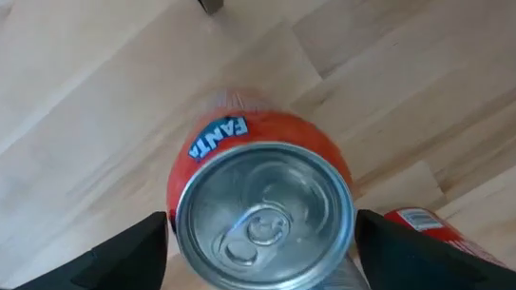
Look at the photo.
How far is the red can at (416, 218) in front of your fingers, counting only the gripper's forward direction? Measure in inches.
3.6

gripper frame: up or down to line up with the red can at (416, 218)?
down

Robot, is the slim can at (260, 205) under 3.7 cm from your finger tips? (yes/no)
yes

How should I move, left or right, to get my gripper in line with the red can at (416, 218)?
right

